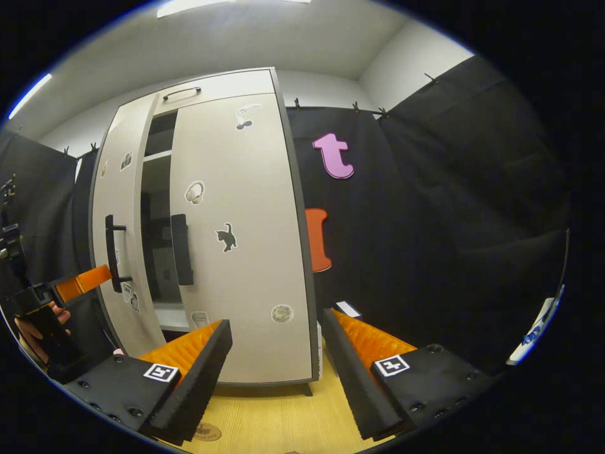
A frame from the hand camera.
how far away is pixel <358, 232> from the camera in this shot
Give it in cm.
Roughly 92.0 centimetres from the viewpoint.
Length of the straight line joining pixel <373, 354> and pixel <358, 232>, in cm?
About 87.0 centimetres apart.
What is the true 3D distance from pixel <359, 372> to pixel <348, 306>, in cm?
approx 59.9 centimetres
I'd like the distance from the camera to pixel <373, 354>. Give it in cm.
Maybe 8.0 centimetres.
